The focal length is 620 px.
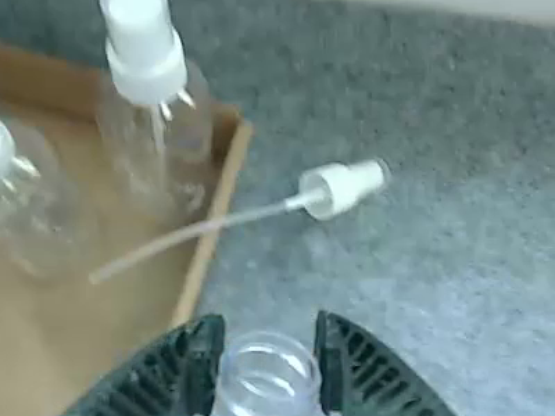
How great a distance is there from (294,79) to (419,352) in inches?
6.05

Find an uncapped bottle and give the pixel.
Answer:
(264, 388)

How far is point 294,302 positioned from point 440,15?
0.622 ft

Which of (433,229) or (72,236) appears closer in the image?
(72,236)

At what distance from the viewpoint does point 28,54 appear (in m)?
0.28

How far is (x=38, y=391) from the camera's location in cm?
26.2

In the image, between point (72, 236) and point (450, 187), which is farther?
point (450, 187)

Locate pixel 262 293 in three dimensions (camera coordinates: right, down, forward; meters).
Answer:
(-0.007, 0.040, 0.289)

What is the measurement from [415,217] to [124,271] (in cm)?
14.4

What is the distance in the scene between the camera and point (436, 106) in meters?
0.34

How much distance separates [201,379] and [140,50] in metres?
0.10

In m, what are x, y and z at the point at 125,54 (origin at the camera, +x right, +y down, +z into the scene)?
(-0.044, -0.045, 0.183)

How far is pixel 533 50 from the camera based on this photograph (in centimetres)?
35.8

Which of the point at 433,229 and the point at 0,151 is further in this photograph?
the point at 433,229

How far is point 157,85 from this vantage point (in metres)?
0.19

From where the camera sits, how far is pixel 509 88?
0.35m

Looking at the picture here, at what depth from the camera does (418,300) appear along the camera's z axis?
297 millimetres

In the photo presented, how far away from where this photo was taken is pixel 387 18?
355 millimetres
